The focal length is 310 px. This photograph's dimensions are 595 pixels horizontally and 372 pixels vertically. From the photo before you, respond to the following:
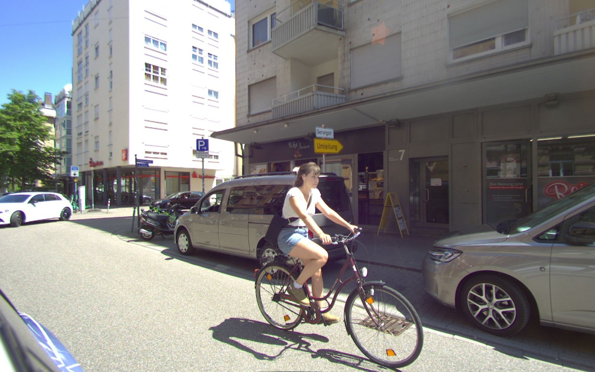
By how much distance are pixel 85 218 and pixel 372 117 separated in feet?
55.5

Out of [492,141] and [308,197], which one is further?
[492,141]

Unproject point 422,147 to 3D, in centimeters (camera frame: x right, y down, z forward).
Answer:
(375, -106, 891)

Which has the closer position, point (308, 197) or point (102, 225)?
point (308, 197)

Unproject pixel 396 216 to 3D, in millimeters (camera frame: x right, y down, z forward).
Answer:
(2966, 872, 8873)

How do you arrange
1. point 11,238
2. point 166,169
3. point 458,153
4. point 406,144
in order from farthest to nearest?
point 166,169
point 11,238
point 406,144
point 458,153

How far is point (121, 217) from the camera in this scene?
17.8 m

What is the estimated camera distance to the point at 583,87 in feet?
21.6

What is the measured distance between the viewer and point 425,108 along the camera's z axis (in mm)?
8404

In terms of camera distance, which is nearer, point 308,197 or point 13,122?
point 308,197

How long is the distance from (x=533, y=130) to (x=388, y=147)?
141 inches

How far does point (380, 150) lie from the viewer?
32.0 feet

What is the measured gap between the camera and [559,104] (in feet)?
22.8

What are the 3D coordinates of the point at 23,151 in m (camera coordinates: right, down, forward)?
(-30.86, -3.68, 35.45)

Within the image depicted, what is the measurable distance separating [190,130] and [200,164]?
2.92 m

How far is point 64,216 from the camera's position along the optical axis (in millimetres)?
15208

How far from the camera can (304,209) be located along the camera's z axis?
133 inches

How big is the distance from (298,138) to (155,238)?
612 centimetres

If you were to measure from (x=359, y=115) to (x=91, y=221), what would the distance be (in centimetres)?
1417

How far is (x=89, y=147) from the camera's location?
2968 centimetres

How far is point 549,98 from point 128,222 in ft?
53.5

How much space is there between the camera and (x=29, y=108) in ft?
118

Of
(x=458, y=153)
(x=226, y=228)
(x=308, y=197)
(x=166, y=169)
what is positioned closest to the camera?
(x=308, y=197)
